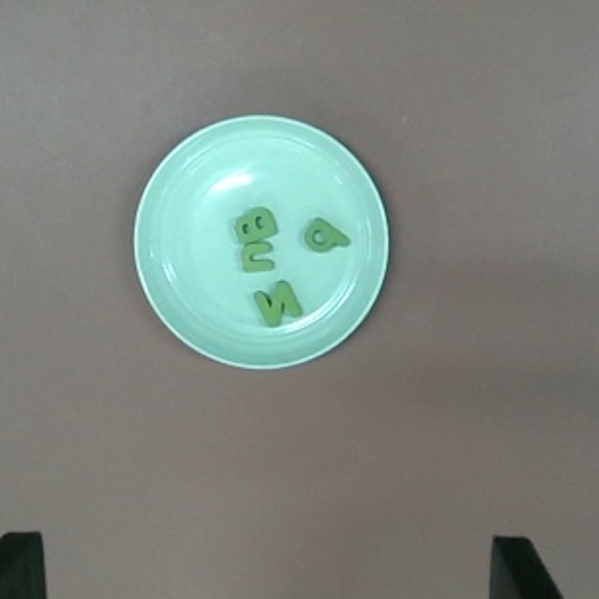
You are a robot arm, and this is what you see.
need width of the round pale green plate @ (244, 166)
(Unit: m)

0.198 m

